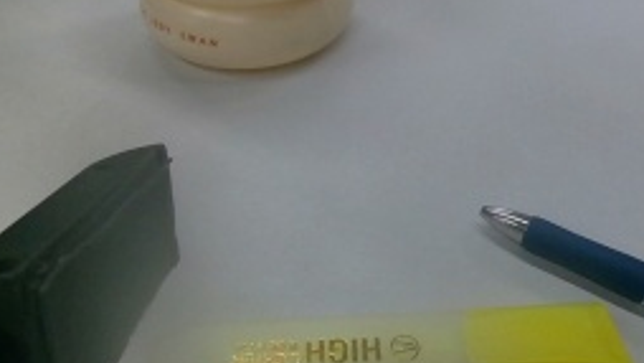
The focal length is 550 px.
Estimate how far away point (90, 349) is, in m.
0.065
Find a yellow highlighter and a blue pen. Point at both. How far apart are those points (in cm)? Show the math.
Yellow highlighter: pixel (409, 359), depth ≈ 13.5 cm
Blue pen: pixel (599, 262), depth ≈ 16.6 cm
Difference across the image ≈ 6.2 cm
Depth difference = 16.6 - 13.5 = 3.1 cm
Distance = √(difference across the image² + depth difference²) = √(6.2² + 3.1²) = 6.9 cm
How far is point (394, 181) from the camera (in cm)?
20.2
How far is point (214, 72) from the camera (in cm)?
25.4
